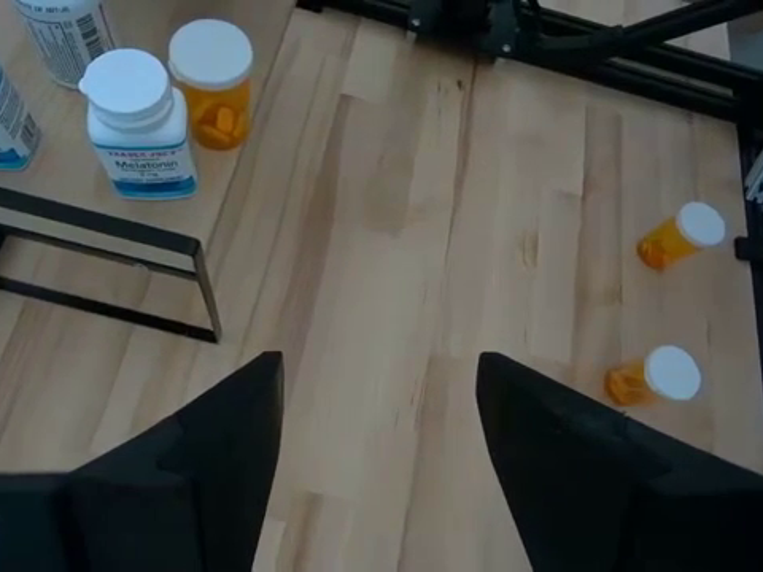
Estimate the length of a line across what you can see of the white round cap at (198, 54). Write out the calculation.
Real span ≈ 4.4 cm
Edge pixels: (169, 54), (251, 54)
Span in the image = 251 − 169 = 82 px
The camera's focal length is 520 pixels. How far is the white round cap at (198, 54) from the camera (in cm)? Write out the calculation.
Distance = focal length × real span ÷ span in the image = 520 × 4.4 ÷ 82 = 27.9 cm
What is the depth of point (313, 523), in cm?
40.2
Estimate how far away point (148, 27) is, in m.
0.36
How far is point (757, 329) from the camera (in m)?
0.53
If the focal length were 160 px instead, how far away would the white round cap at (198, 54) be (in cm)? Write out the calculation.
Distance = focal length × real span ÷ span in the image = 160 × 4.4 ÷ 82 = 8.6 cm
